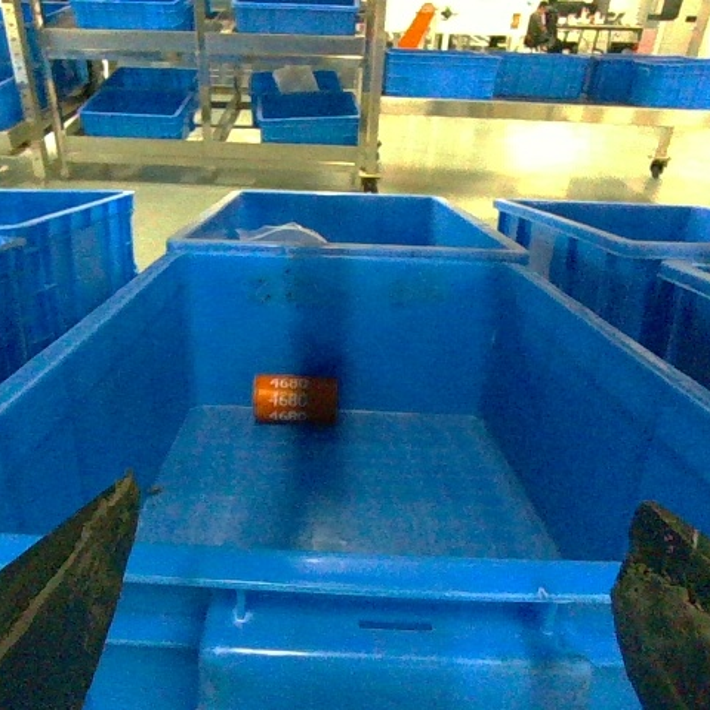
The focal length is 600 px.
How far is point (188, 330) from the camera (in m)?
0.563
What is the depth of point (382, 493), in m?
0.471
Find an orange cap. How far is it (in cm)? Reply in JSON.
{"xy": [295, 397], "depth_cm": 53.9}
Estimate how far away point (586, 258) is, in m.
0.659
